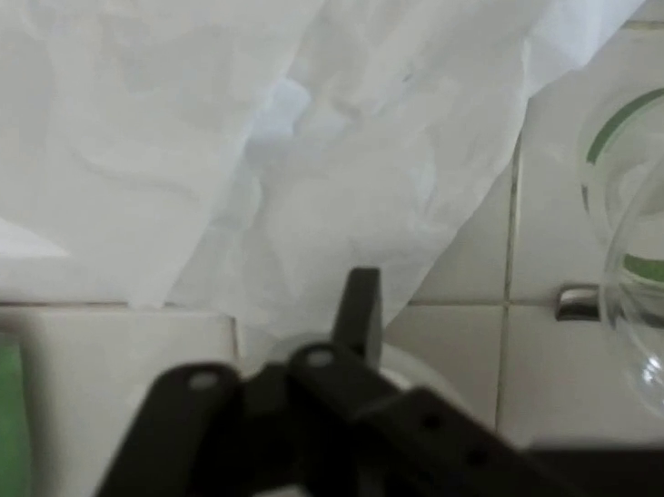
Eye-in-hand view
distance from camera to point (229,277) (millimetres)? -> about 275 millimetres
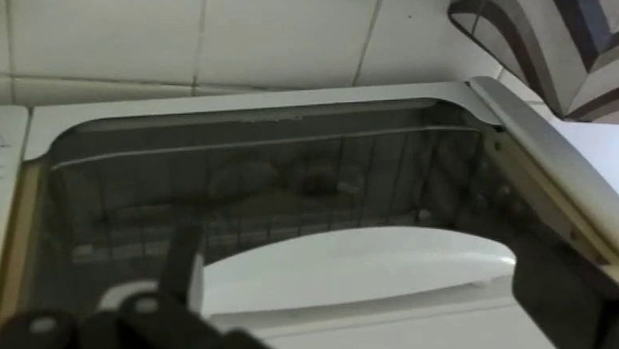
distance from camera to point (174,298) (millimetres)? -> about 118 millimetres
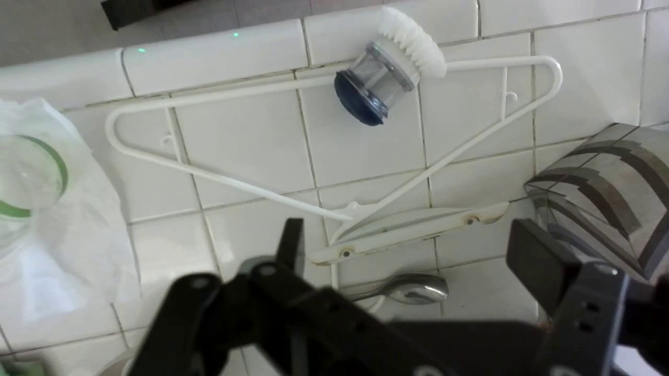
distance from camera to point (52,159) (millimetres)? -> about 336 millimetres
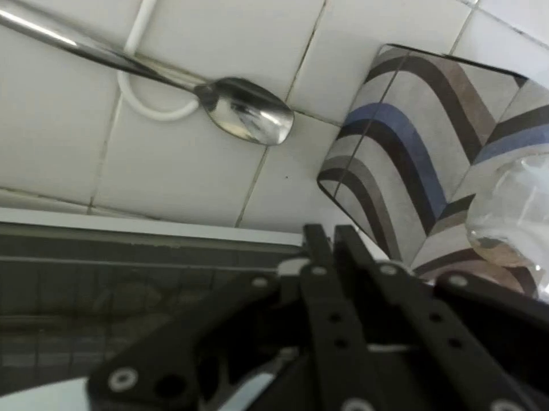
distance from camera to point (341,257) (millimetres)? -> about 156 millimetres
